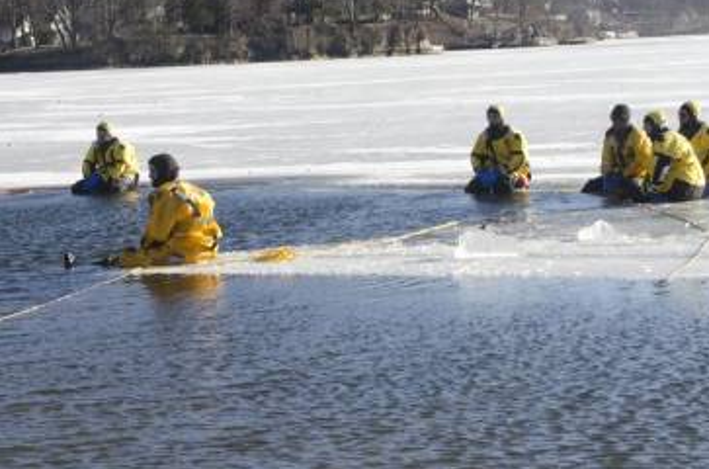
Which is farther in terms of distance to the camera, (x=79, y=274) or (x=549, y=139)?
(x=549, y=139)

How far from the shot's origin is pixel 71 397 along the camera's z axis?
11108mm

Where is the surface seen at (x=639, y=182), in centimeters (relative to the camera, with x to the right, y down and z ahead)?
(368, -67, 2069)

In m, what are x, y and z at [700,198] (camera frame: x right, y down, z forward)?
(4.38, -0.46, 20.28)

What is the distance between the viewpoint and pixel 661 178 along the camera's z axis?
20355 mm

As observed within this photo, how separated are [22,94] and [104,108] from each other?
1377cm

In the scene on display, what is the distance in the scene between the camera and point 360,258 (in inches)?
665

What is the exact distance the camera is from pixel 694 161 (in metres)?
20.4

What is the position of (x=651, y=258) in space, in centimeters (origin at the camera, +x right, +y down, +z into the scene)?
(295, 24, 1596)

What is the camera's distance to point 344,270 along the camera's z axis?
16309mm

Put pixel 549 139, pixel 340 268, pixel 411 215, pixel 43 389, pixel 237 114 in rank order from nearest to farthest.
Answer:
pixel 43 389 < pixel 340 268 < pixel 411 215 < pixel 549 139 < pixel 237 114

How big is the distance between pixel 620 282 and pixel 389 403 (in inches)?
192

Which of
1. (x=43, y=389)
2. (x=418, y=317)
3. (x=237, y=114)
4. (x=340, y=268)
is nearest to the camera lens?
(x=43, y=389)

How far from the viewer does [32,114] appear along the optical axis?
1821 inches

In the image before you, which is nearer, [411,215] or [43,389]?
[43,389]

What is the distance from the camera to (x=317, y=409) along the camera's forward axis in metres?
10.5

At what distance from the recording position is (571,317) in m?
13.3

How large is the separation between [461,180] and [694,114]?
4.37 meters

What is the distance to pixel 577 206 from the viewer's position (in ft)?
67.2

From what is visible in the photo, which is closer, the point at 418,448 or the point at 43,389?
the point at 418,448

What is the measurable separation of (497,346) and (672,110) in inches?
1039

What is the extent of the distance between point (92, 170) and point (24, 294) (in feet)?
30.2

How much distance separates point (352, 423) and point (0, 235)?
11034mm
